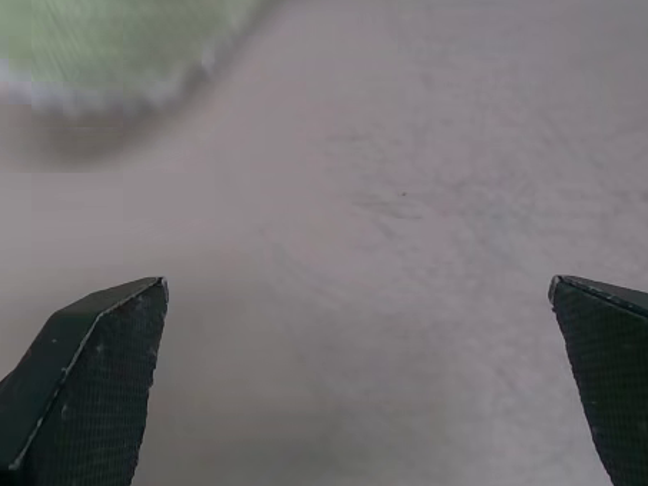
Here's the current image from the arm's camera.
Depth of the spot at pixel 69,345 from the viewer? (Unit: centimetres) 6.9
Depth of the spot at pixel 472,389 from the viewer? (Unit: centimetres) 14.9
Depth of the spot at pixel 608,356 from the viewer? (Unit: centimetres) 8.6
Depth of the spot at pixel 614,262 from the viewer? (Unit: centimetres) 17.3
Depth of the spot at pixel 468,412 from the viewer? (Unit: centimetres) 14.5
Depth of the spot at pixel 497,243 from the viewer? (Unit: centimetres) 17.6
